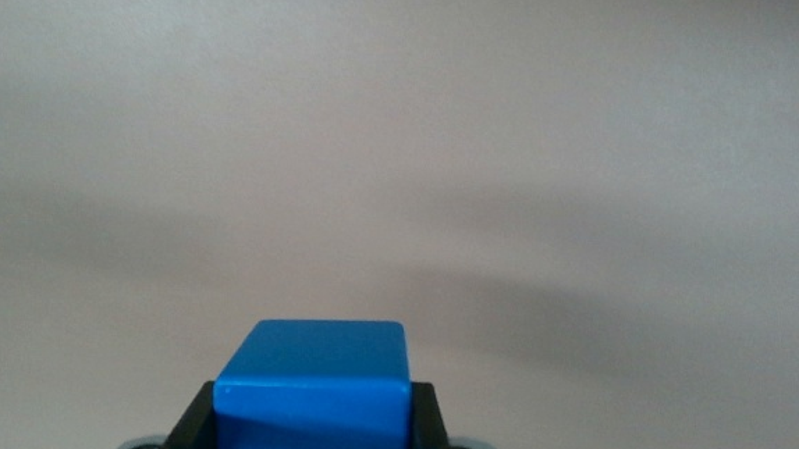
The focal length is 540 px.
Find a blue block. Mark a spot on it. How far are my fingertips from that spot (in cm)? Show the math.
Where the fingertips would meet: at (321, 412), depth ≈ 16.4 cm
Blue block: at (312, 394), depth ≈ 13.4 cm
Forward = object depth - fingertip depth = 13.4 - 16.4 = -3.0 cm
Right of the fingertips ≈ 0.0 cm
Down from the fingertips ≈ -1.5 cm
Total distance = √(forward² + right² + down²) = √((-3.0)² + 0.0² + (-1.5)²) = 3.4 cm
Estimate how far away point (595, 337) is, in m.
0.396
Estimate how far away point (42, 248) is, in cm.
41.1
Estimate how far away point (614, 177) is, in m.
0.371
